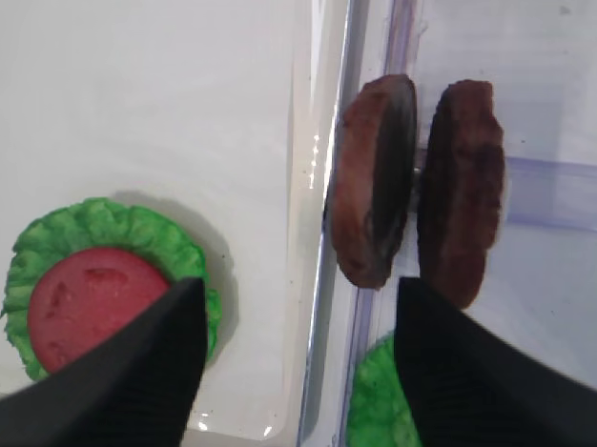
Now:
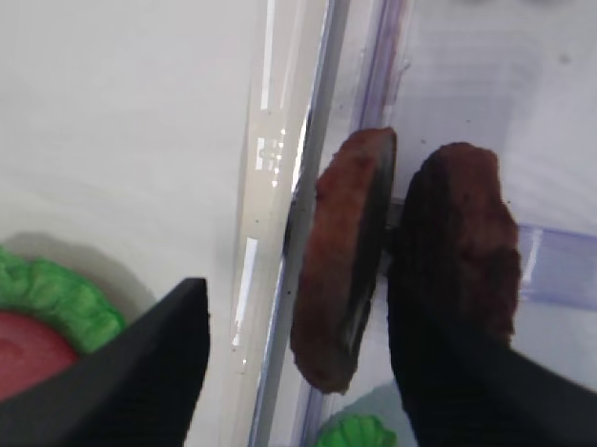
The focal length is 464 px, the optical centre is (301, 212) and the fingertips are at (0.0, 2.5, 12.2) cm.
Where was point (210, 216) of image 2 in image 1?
[266, 169]
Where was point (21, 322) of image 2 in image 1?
[125, 256]
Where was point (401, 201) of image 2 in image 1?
[426, 145]
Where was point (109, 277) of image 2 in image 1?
[188, 224]
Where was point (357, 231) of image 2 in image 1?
[375, 145]
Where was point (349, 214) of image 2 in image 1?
[368, 133]
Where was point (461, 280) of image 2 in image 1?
[458, 172]
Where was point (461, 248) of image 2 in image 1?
[457, 147]
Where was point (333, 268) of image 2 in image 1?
[359, 174]
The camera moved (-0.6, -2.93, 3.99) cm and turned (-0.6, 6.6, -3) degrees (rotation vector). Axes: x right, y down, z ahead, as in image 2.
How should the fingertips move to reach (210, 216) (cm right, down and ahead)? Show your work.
In image 1: (266, 169)
Lens distortion: small
With the camera's turn undone = (266, 169) rotated by (0.6, -6.6, 3) degrees = (214, 160)
Parallax in y = 160 - 216 = -56 px
Pixels from centre = 160 - 212 = -52 px
Depth = (focal length × move down - pixels from centre × move ahead) / parallax = (464 × (-2.93) - (-52) × 3.99) / (-56) = (-1359.52 - (-207.48)) / (-56) = -1152.04 / (-56) = 20.6 cm
Right of the camera = (x - centre x) × depth / focal length = (210 - 301) × 20.6 / 464 = -4.0 cm
Down from the camera = (y - centre y) × depth / focal length = (216 - 212) × 20.6 / 464 = 0.2 cm
From the fingertips = (right, down, depth) - fingertips = (-4.0, 0.2, 20.6) - (0.0, 2.5, 12.2) = (-4.0, -2.3, 8.4) cm
Is that point where the fingertips would close? no
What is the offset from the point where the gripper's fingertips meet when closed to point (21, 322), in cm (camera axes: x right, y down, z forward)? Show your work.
In image 1: (125, 256)
Lens distortion: small
With the camera's turn undone = (125, 256) rotated by (0.6, -6.6, 3) degrees = (59, 242)
Parallax in y = 242 - 322 = -80 px
Pixels from centre = 242 - 212 = 30 px
Depth = (focal length × move down - pixels from centre × move ahead) / parallax = (464 × (-2.93) - 30 × 3.99) / (-80) = (-1359.52 - 119.7) / (-80) = -1479.22 / (-80) = 18.5 cm
Right of the camera ≈ -11.0 cm
Down from the camera ≈ 4.4 cm
From the fingertips = (right, down, depth) - fingertips = (-11.0, 4.4, 18.5) - (0.0, 2.5, 12.2) = (-11.0, 1.9, 6.3) cm
Is that point where the fingertips would close? no
